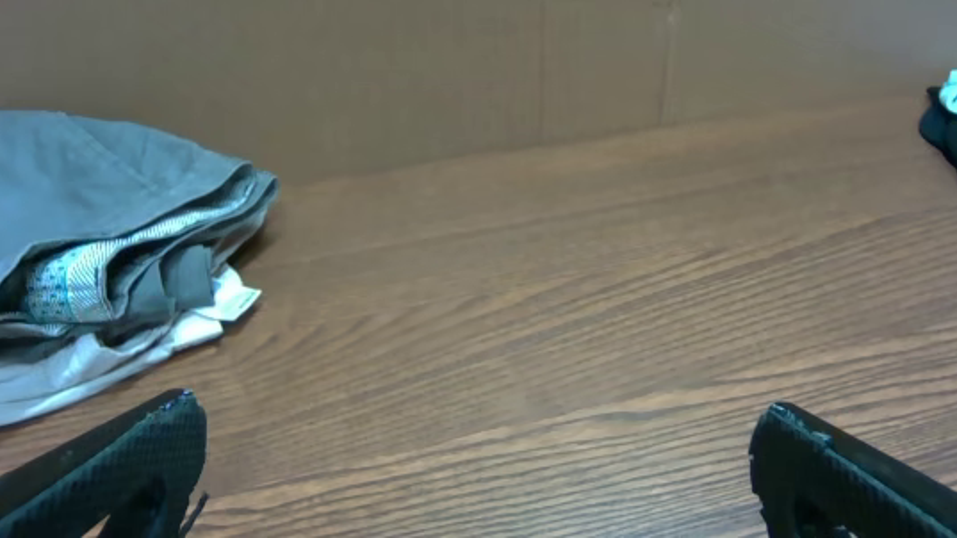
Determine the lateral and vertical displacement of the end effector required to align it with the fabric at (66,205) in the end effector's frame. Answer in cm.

left: 30 and down: 10

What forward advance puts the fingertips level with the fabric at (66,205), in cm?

30

